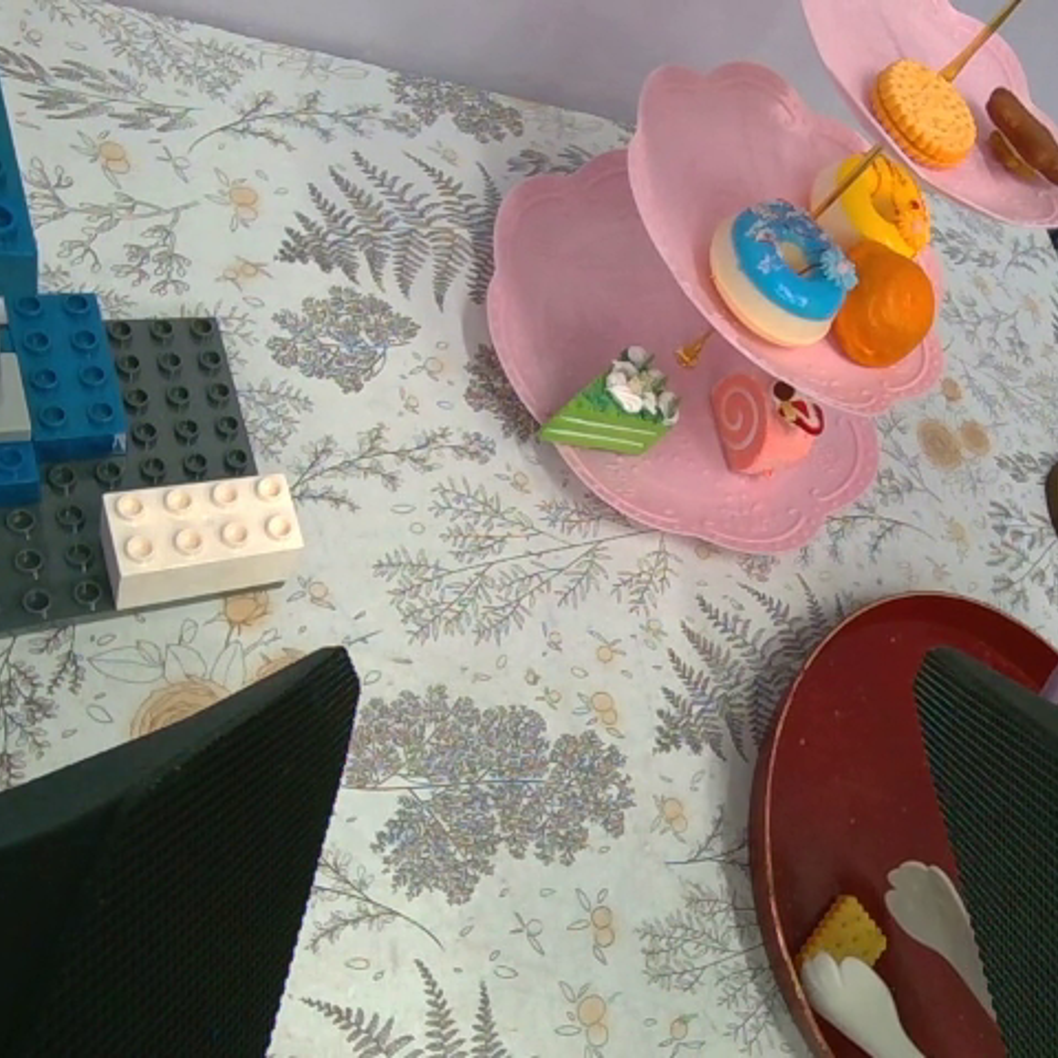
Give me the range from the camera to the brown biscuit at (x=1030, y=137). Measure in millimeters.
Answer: 396 mm
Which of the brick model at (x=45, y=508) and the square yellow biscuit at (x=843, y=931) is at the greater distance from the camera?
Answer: the square yellow biscuit
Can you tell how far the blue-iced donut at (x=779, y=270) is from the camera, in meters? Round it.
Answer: 0.42 m
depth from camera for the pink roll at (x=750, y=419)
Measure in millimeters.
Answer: 525 mm
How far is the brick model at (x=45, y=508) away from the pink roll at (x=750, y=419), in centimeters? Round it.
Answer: 34 cm
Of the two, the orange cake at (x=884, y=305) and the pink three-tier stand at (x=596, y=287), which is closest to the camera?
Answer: the orange cake
